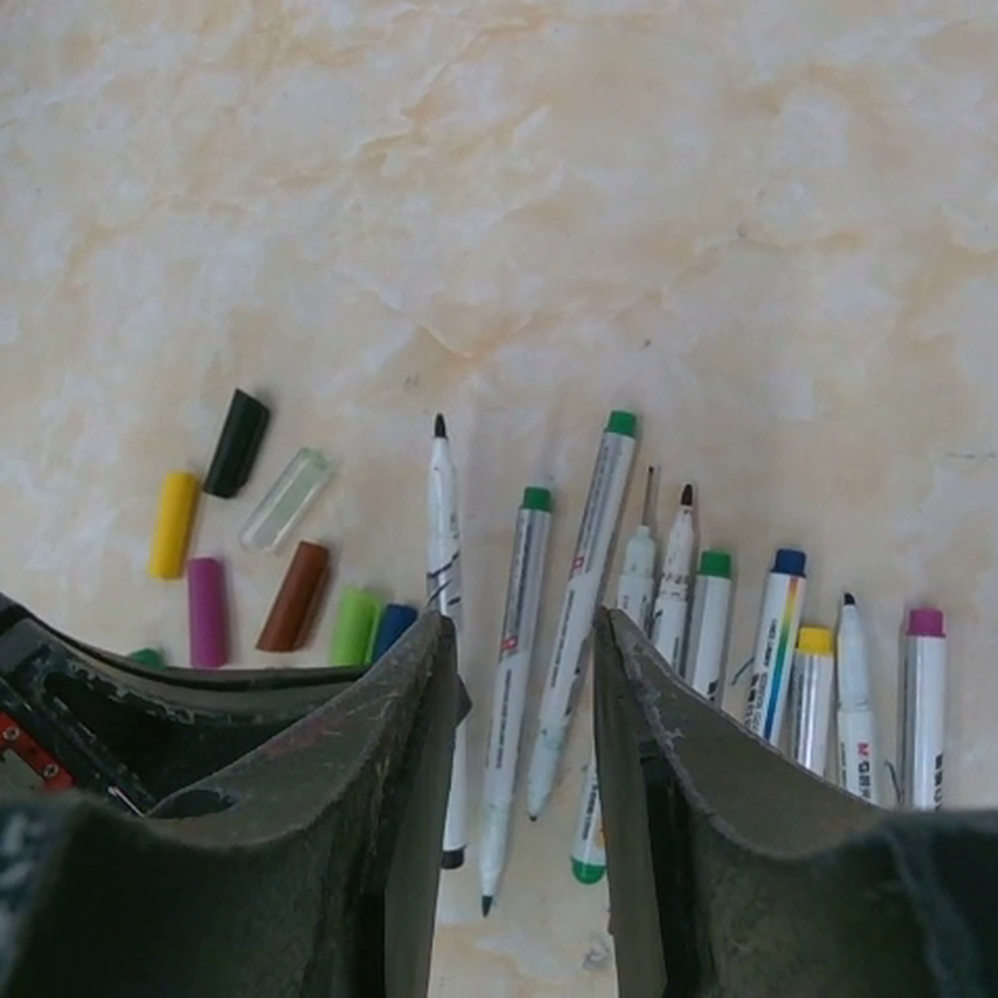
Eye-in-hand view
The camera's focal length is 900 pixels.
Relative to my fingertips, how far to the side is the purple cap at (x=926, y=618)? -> right: 10.8 centimeters
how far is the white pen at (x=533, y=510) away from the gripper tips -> 14.5 centimeters
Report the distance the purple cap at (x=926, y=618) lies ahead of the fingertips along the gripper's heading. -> 5.5 centimeters
